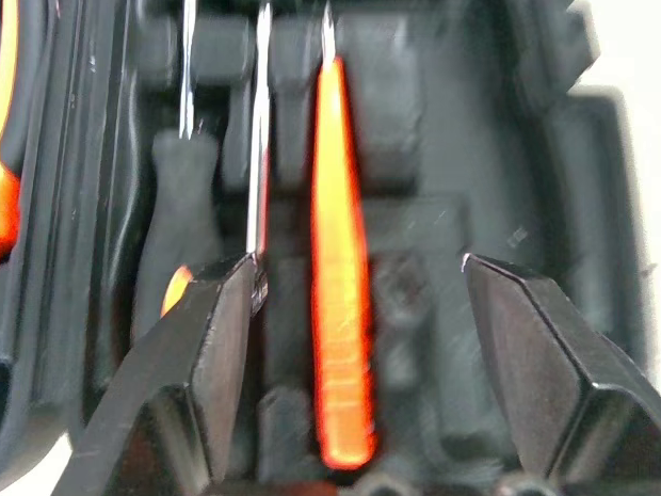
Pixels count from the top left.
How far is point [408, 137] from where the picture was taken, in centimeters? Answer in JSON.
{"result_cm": 11.5}
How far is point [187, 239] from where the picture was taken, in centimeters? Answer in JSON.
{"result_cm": 10.8}
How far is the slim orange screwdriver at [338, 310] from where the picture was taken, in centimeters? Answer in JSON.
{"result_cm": 10.4}
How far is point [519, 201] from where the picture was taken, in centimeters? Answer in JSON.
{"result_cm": 12.5}
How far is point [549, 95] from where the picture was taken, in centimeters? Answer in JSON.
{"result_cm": 11.6}
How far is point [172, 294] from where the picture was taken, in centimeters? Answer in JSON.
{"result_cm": 10.3}
